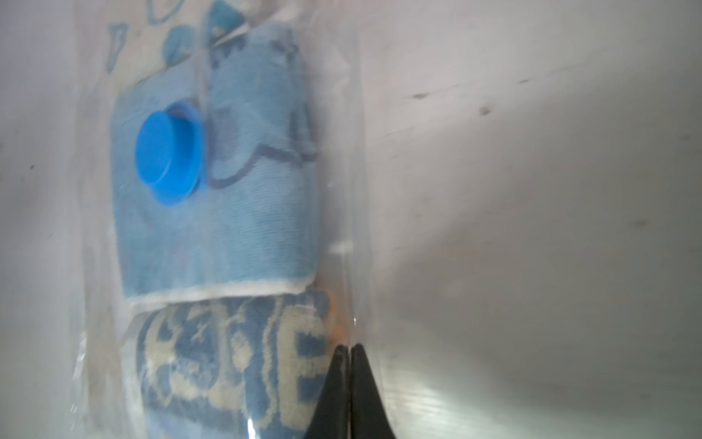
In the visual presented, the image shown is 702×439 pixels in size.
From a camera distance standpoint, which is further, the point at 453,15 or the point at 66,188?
the point at 66,188

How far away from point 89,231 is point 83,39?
17.4 cm

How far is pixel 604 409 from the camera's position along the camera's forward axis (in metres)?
0.086

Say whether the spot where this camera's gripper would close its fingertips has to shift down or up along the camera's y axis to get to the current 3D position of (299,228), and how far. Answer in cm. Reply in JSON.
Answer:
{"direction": "up", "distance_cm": 4.6}

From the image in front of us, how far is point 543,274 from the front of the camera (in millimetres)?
94

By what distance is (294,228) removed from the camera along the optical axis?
0.349 ft

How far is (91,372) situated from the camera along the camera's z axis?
0.687 ft

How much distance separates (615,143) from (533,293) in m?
0.058

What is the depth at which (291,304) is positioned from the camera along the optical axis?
10.8cm

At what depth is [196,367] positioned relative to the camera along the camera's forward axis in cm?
11.7

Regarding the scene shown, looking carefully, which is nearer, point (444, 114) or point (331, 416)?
point (331, 416)

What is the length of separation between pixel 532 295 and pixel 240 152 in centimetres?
13.2

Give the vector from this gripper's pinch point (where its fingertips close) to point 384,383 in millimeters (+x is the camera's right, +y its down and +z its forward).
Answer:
(16, 23, 21)

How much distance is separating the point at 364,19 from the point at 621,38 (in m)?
0.102

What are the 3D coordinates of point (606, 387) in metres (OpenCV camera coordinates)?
(0.091, 0.056, 0.086)

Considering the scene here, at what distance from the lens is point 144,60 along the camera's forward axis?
16.8cm

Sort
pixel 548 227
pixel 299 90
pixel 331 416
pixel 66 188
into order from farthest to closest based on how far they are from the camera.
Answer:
pixel 66 188 > pixel 299 90 > pixel 548 227 > pixel 331 416

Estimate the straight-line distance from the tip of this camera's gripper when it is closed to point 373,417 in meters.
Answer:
0.034

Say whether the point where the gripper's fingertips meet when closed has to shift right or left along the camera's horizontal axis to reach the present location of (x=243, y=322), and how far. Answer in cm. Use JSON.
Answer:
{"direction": "left", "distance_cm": 4.7}

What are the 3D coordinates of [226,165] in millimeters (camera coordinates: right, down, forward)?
(-56, -22, 112)

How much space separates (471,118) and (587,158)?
43 millimetres

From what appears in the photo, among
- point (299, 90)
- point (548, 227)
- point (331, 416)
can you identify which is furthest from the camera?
point (299, 90)

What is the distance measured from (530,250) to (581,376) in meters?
0.044

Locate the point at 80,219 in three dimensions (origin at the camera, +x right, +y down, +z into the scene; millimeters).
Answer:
(-249, 2, 228)

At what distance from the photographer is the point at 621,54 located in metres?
0.089

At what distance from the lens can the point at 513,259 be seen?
0.321 feet
